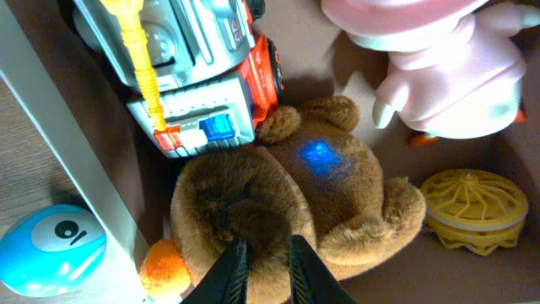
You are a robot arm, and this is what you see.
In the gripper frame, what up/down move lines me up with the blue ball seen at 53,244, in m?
Move 0.053 m down.

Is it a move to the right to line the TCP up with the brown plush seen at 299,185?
Yes.

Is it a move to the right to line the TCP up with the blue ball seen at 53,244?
No.

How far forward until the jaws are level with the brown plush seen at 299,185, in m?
0.023 m in the pointing direction.

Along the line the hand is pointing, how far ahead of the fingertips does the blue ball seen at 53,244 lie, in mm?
Around 55 mm forward.

